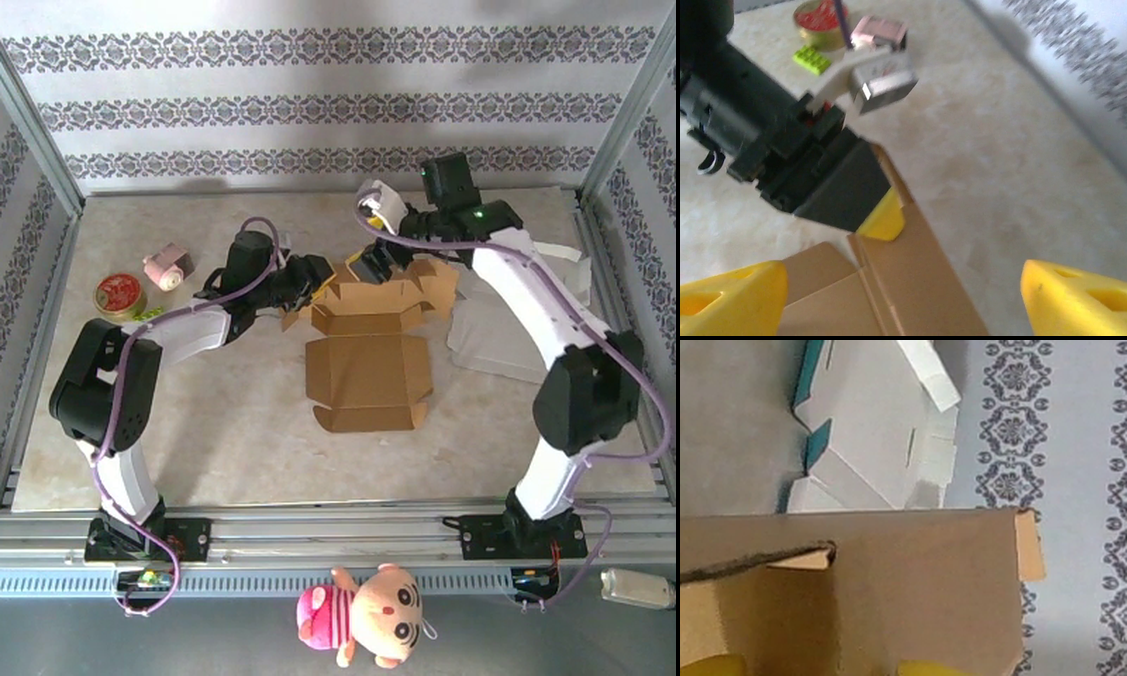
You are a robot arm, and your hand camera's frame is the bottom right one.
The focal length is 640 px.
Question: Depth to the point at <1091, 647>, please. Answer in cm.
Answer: 67.3

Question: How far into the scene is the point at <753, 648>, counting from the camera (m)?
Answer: 0.093

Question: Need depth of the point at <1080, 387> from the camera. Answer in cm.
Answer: 68.2

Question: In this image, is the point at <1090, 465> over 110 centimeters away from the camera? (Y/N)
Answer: N.

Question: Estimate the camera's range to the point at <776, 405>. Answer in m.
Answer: 0.356

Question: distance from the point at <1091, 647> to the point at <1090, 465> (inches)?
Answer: 7.1

